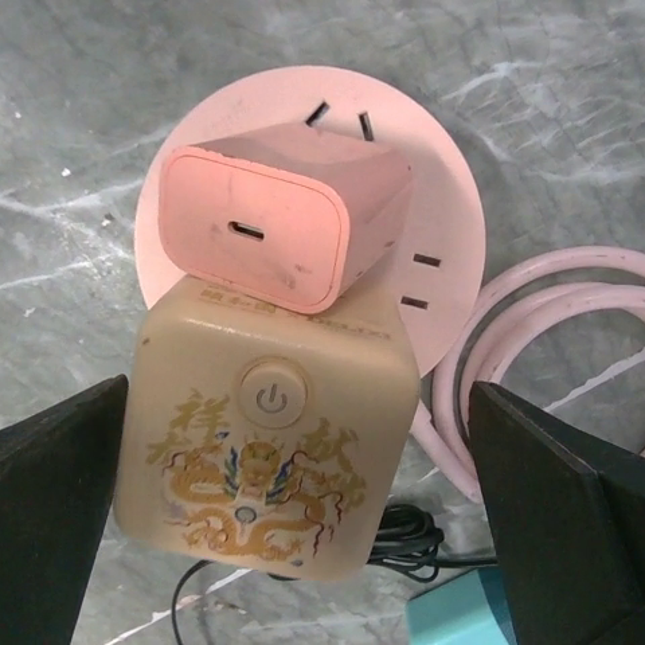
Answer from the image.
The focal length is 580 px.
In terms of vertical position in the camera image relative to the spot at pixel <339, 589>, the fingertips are further up.
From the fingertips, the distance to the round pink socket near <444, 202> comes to 6.6 cm.
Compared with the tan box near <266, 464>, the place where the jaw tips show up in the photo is higher.
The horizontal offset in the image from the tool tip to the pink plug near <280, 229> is 0.2 cm left.
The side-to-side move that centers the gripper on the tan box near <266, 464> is 0.5 cm left.
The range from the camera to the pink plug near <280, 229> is 11.1 cm.
